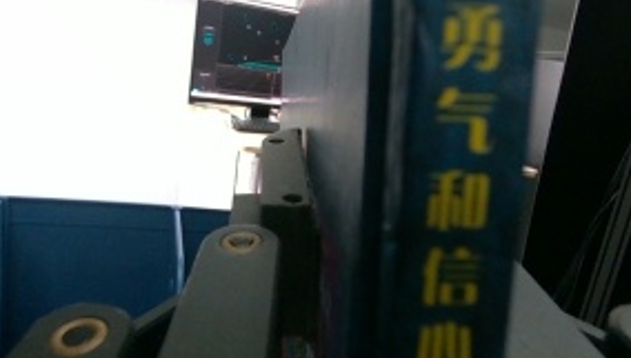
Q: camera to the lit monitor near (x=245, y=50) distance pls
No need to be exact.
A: roughly 5 feet
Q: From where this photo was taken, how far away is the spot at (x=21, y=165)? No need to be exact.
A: roughly 4 feet
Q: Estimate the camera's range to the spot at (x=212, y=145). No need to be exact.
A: roughly 5 feet
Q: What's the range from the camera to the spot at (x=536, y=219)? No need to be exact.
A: roughly 5 feet
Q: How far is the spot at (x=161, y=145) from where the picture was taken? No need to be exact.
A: roughly 5 feet
